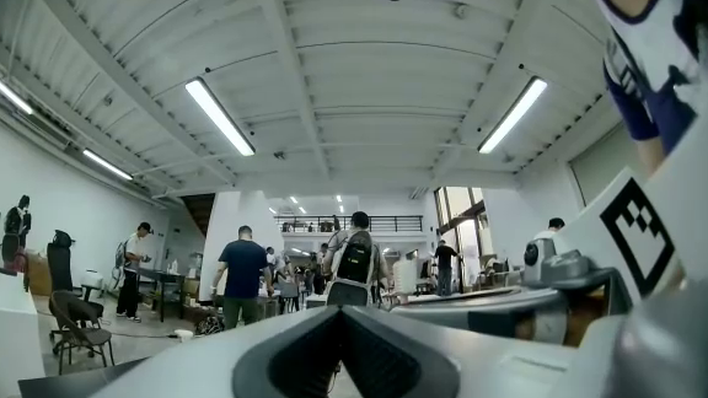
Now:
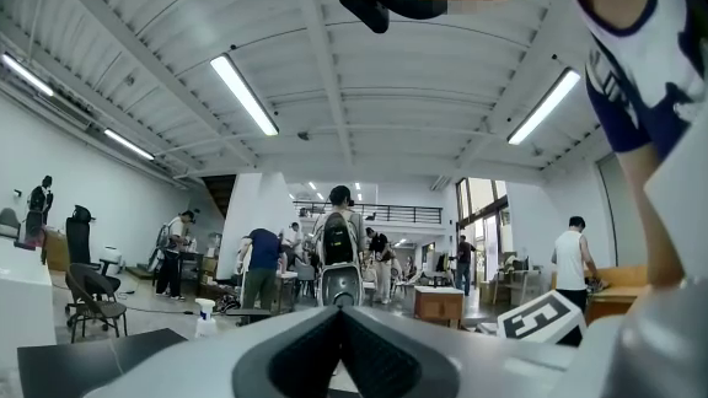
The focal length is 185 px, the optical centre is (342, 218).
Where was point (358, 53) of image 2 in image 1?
[328, 74]
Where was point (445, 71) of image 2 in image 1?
[414, 88]
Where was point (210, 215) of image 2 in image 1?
[191, 234]
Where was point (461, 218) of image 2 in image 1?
[441, 224]
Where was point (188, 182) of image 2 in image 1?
[167, 202]
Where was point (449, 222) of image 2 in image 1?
[430, 229]
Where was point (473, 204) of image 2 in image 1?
[452, 210]
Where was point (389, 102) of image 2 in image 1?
[361, 120]
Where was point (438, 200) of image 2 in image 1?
[418, 209]
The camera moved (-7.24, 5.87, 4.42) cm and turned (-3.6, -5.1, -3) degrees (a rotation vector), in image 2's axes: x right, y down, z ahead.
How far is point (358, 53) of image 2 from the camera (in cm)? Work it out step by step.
Same point in image 1: (328, 74)
Lens distortion: too large to triangulate
Depth by eye ≈ 140.9 cm
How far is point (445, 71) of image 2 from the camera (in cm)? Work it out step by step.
Same point in image 1: (414, 88)
Lens distortion: too large to triangulate
Depth by eye ≈ 144.0 cm
